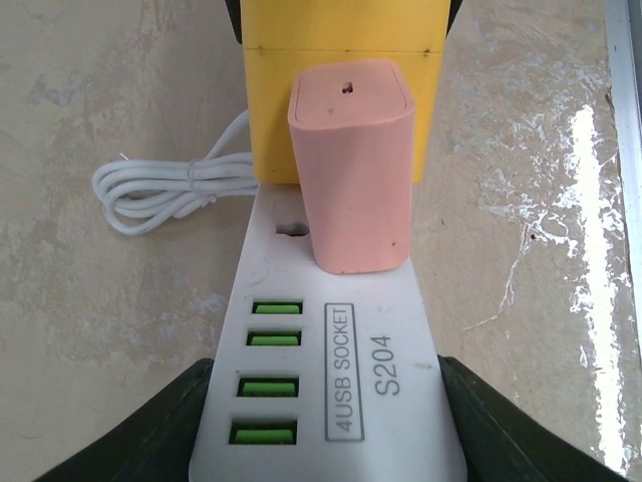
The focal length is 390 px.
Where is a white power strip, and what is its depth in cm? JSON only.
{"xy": [326, 392], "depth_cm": 7.9}
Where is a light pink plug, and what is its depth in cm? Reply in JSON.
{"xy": [351, 114], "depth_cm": 8.1}
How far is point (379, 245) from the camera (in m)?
0.098
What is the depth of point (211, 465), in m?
0.070
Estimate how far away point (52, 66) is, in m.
0.372
